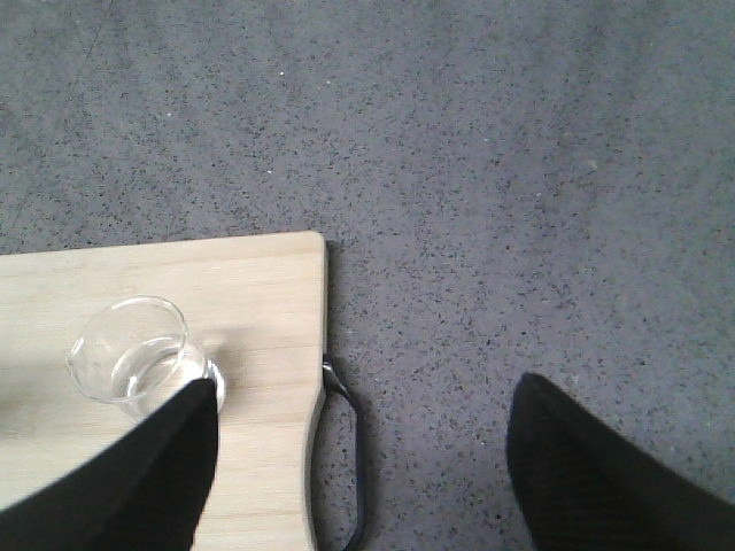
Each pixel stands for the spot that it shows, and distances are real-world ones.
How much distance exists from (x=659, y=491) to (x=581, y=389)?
0.747 feet

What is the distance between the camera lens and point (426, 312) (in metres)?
0.324

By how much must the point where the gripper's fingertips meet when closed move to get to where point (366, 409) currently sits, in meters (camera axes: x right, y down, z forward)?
(-0.003, 0.044, 0.176)

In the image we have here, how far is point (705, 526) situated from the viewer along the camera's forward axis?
0.220 ft

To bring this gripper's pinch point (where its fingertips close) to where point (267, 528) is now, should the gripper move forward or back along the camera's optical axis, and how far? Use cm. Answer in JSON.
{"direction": "forward", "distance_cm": 13.0}

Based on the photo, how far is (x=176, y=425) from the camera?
9.2 cm

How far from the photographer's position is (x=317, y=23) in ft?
1.657

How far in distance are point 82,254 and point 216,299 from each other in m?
0.097

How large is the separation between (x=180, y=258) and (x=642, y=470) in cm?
30.1

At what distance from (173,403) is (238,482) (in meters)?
0.179

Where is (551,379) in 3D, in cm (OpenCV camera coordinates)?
(9.4, 6.0, 29.4)

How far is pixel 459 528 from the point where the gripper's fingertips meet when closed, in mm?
171

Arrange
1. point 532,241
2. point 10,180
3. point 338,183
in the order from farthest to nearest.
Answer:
1. point 10,180
2. point 338,183
3. point 532,241

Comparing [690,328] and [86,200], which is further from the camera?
[86,200]

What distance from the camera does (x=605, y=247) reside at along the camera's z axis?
33.9 cm

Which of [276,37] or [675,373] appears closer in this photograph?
[675,373]

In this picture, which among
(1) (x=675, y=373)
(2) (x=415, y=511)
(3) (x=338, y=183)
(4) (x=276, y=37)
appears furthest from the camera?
(4) (x=276, y=37)

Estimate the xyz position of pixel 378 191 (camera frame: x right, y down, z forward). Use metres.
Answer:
(0.005, -0.049, 0.382)

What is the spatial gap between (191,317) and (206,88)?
0.231 m

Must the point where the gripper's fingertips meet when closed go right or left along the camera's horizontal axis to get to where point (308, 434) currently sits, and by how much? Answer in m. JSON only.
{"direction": "left", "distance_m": 0.031}

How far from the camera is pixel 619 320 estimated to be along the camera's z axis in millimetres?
310

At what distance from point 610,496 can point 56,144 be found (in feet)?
1.554

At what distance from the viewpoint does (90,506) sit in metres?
0.070

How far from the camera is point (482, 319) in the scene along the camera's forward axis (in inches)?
12.52

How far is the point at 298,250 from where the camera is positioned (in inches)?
13.13

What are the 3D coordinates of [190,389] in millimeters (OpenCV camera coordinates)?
(-34, 24, 106)

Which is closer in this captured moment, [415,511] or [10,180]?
[415,511]
